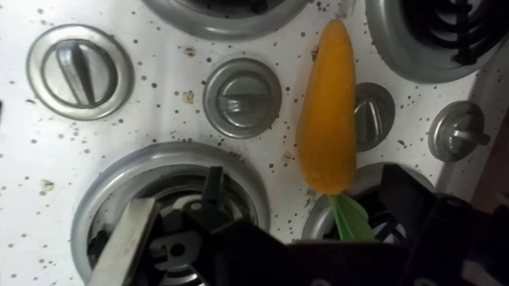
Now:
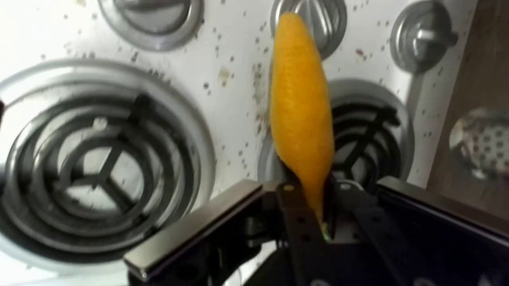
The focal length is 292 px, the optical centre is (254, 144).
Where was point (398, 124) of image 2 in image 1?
hidden
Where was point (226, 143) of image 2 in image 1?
[279, 213]
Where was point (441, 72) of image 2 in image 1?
[471, 160]
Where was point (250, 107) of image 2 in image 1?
[303, 185]
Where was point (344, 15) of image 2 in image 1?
[392, 112]
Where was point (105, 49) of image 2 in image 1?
[200, 135]
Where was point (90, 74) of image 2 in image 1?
[188, 156]
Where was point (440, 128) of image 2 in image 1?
hidden
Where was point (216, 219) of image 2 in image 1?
on the gripper
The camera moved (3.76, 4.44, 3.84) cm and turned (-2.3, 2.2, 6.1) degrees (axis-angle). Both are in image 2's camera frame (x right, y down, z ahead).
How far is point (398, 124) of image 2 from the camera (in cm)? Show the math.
Same point in image 1: hidden, so can't triangulate
Estimated depth ≈ 23.7 cm
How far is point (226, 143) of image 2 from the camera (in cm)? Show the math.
Same point in image 1: (279, 213)
Lens distortion: small
Without the rotation = (279, 213) rotated by (2.3, -2.2, -6.1) degrees = (274, 198)
Shift in y = 198 − 143 = 55 px
Pixels from centre = 198 − 144 = 54 px
Depth = (focal length × move down − pixels from centre × move ahead) ÷ shift = (292 × 4.44 − 54 × 3.84) ÷ 55 = (1296.48 − 207.36) ÷ 55 = 1089.12 ÷ 55 = 19.8 cm
